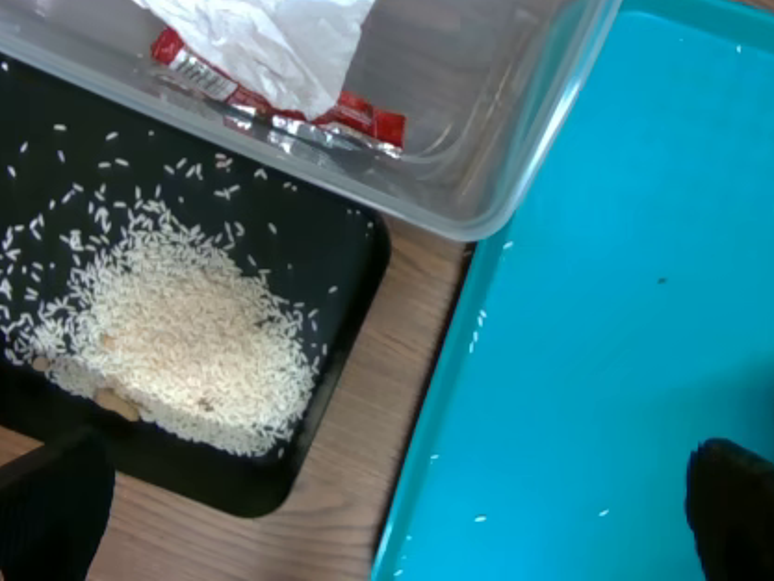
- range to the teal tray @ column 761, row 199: 33.2 cm
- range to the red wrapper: 28.8 cm
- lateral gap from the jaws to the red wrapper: 2.3 cm to the left
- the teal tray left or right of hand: Right
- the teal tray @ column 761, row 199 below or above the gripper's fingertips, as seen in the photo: Above
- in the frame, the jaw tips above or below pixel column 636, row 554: Above
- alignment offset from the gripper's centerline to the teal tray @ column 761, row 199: 19.9 cm to the right, 4.9 cm down
